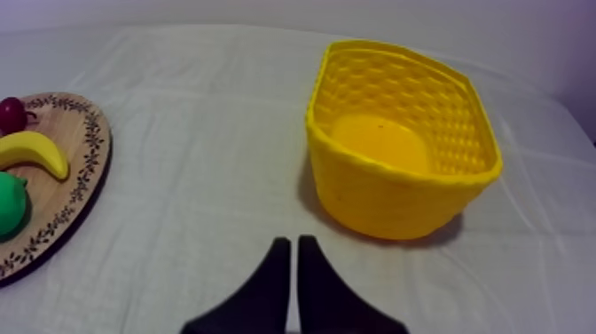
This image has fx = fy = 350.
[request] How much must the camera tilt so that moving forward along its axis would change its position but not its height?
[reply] 46°
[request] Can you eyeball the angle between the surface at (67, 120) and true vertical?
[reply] 79°
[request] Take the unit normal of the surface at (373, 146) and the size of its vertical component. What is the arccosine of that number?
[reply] 0°
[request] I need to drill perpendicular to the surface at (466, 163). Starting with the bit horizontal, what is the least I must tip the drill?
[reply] 13°
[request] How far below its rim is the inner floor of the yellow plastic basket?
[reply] 10.0 centimeters
